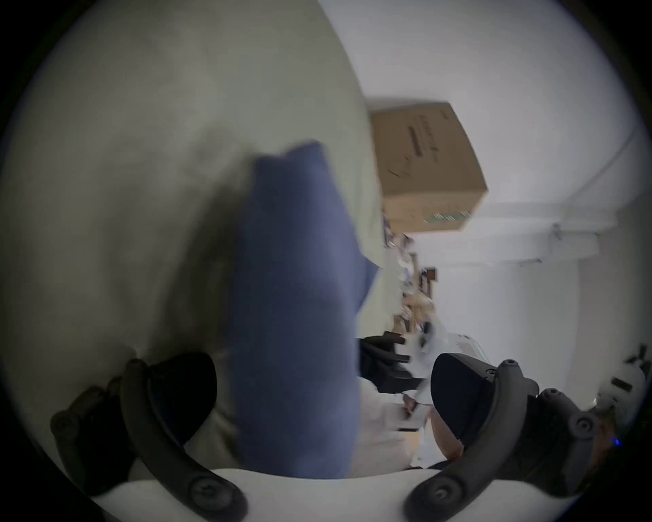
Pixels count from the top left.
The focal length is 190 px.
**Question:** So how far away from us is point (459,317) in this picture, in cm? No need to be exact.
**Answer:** 239 cm

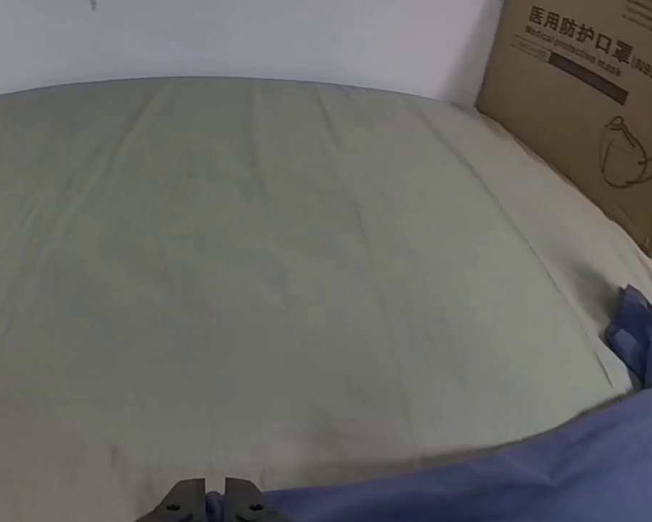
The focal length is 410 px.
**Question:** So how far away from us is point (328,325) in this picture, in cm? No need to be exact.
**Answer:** 28 cm

